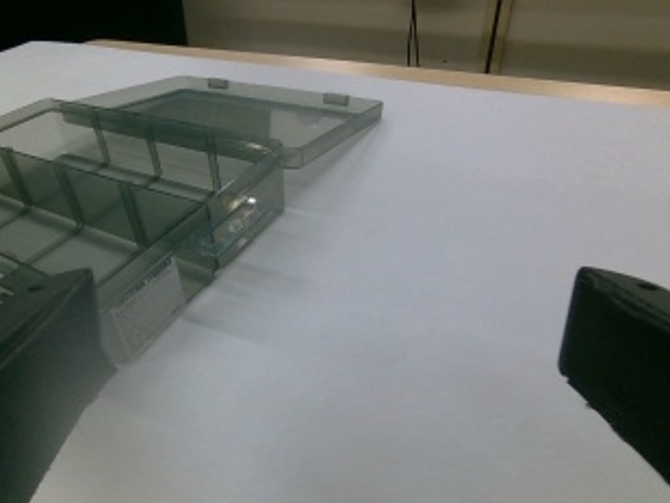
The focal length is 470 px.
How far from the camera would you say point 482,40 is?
1.423 m

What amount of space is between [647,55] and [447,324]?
147.5cm

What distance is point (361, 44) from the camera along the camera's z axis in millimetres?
1526

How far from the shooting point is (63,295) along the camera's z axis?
0.074 meters

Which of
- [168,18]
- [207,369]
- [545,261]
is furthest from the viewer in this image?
[168,18]

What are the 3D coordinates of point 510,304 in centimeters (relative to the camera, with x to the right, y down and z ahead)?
(7.2, 2.2, 20.4)

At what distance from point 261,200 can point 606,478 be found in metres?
0.172

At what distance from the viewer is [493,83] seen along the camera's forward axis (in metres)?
0.472

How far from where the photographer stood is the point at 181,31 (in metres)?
1.374

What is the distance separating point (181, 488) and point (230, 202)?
0.382ft

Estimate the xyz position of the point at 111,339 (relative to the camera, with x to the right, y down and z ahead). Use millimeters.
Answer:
(-84, 33, 168)

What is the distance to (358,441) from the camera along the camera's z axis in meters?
0.155

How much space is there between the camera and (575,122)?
1.123 ft

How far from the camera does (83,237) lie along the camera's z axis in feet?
0.796

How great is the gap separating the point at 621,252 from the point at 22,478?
244 millimetres

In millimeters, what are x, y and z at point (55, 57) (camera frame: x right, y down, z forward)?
(-341, -237, 540)

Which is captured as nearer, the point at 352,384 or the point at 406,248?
the point at 352,384

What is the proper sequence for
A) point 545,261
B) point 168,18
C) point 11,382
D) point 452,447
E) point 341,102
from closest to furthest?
point 11,382 → point 452,447 → point 545,261 → point 341,102 → point 168,18

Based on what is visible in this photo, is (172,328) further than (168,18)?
No

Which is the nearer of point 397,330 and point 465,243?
point 397,330

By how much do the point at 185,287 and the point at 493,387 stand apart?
0.415 feet

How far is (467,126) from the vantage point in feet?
1.128

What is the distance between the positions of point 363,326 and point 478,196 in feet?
0.390
